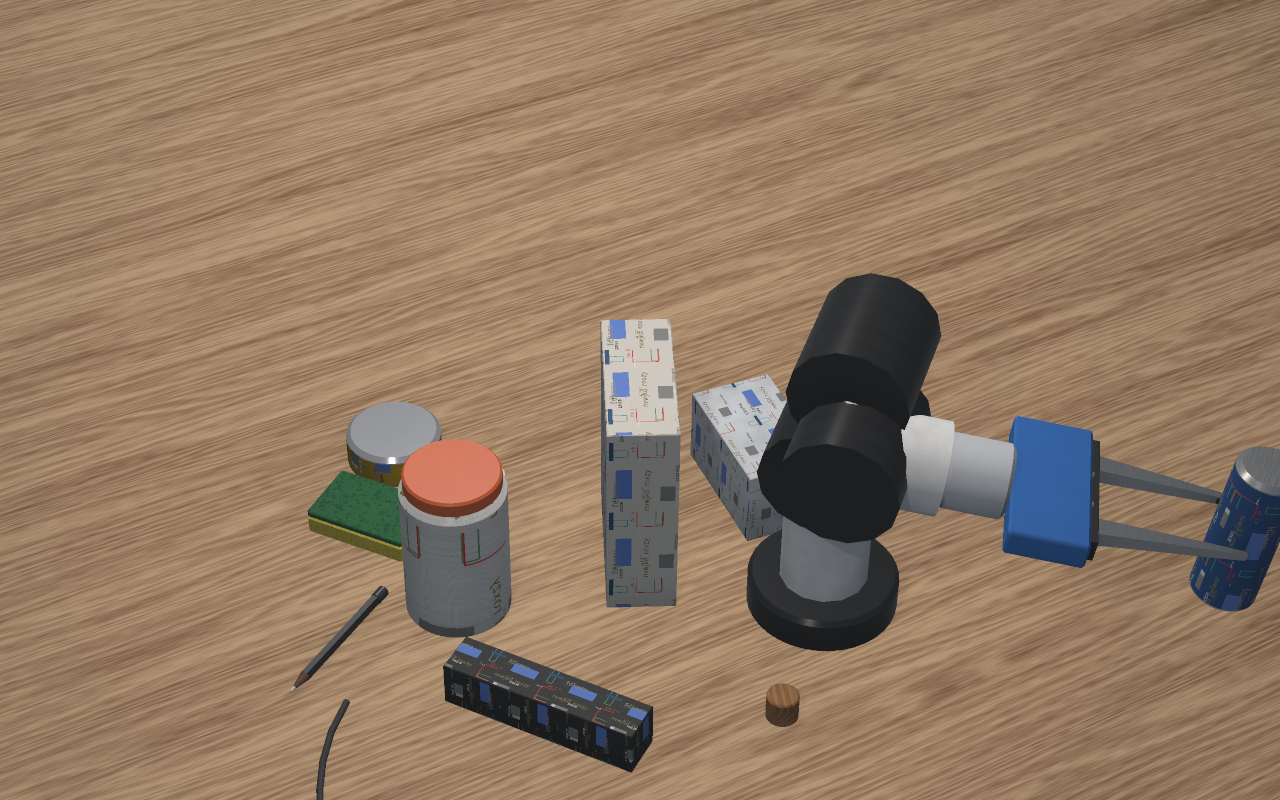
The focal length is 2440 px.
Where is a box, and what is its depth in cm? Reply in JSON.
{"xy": [639, 462], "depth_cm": 195.5}
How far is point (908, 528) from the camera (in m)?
2.138
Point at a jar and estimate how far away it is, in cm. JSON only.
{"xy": [455, 538], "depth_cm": 195.1}
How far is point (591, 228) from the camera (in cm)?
247.7
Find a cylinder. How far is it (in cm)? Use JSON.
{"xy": [782, 705], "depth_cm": 194.2}
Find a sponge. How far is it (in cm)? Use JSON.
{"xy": [359, 515], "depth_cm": 210.9}
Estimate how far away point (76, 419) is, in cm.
224.1
